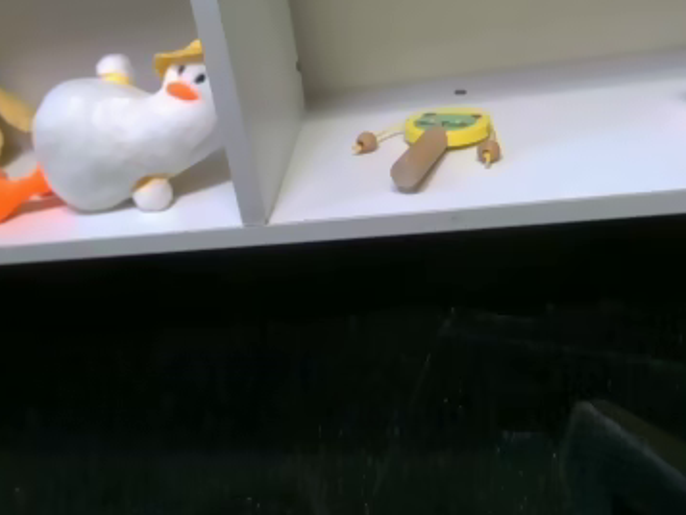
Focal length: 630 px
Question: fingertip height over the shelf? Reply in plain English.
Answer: To bring its tips level with the shelf, the hand must descend 8.6 centimetres.

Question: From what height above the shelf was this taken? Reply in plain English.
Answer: The camera is 16.0 centimetres above the shelf.

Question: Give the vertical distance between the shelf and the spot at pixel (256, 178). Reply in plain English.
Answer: Measured up from the shelf, the spot at pixel (256, 178) is at 2.8 centimetres.

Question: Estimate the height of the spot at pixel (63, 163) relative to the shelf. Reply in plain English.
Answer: Measured up from the shelf, the spot at pixel (63, 163) is at 3.6 centimetres.

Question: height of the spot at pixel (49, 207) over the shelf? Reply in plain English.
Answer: Relative to the shelf, the height of the spot at pixel (49, 207) is 0.0 centimetres.

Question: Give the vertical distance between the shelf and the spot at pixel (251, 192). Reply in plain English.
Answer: Measured up from the shelf, the spot at pixel (251, 192) is at 2.0 centimetres.

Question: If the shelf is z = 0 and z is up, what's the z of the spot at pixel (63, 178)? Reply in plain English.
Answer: Relative to the shelf, the height of the spot at pixel (63, 178) is 2.7 centimetres.

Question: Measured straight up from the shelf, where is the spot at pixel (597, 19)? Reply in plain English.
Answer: Relative to the shelf, the height of the spot at pixel (597, 19) is 2.6 centimetres.

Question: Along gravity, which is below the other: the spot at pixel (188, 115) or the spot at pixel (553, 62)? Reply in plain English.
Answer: Of the spot at pixel (188, 115) and the spot at pixel (553, 62), the spot at pixel (553, 62) is lower.

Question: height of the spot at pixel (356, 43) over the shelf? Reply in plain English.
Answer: The spot at pixel (356, 43) is 3.3 centimetres above the shelf.

